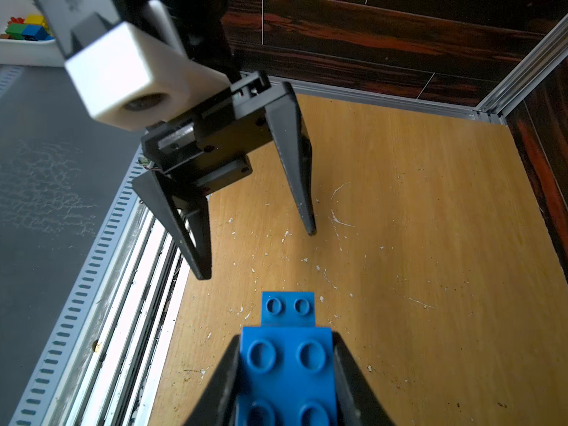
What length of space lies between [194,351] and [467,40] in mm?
805

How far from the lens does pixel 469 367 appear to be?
383mm

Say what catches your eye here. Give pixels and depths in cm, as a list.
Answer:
- top blue brick [287,368]: 7.4 cm

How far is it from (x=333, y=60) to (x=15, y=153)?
734 millimetres

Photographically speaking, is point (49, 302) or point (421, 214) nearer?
point (49, 302)

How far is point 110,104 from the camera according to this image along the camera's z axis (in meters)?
0.086

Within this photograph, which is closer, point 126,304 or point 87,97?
point 87,97

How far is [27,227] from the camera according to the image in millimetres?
408

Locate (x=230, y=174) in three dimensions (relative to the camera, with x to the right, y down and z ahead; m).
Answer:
(-0.045, -0.031, 0.201)

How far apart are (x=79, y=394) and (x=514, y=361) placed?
0.656 metres

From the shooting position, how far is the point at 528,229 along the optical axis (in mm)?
493

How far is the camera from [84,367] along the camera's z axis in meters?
0.338

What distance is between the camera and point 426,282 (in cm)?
43.3

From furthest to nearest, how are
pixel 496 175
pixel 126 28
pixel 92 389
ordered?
pixel 496 175 → pixel 92 389 → pixel 126 28

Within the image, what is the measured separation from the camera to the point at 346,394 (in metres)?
0.065

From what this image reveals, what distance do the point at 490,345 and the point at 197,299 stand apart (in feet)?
1.582

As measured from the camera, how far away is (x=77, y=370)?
335 millimetres

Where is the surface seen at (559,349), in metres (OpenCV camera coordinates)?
(0.452, 0.210, 0.404)
